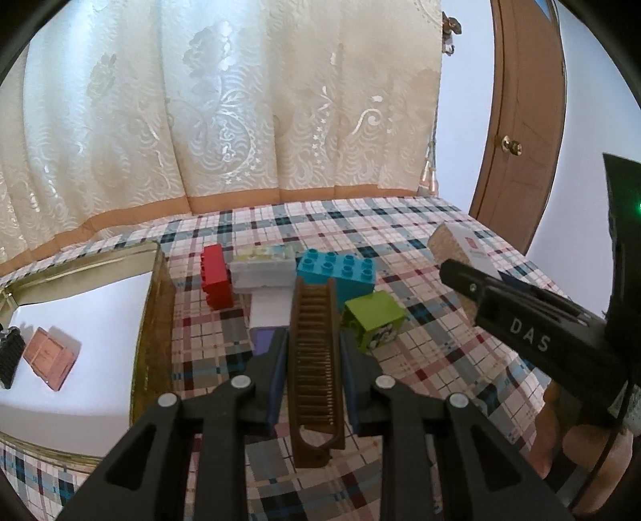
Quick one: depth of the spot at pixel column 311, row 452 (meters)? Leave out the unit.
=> 0.079
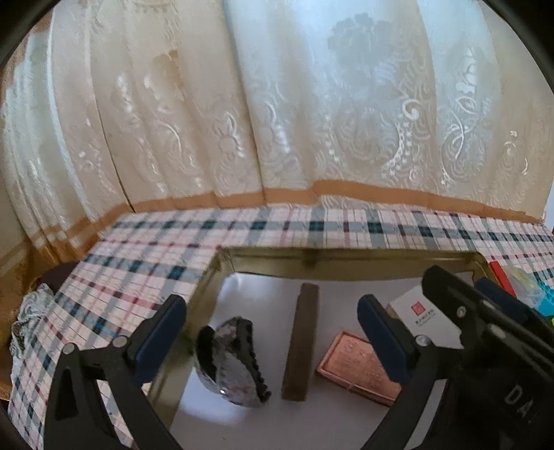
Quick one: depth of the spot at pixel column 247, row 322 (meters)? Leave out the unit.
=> 0.158
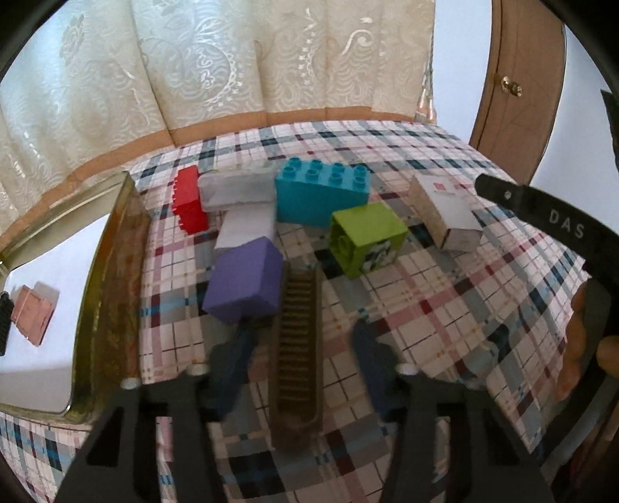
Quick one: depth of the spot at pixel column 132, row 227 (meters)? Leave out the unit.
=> 0.147
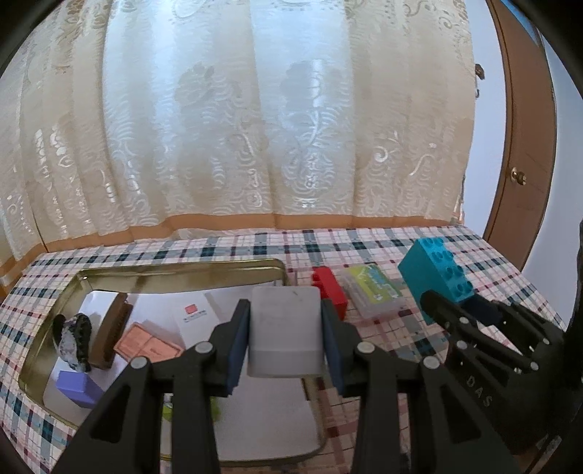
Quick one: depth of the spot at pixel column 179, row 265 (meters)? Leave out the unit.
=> 0.235
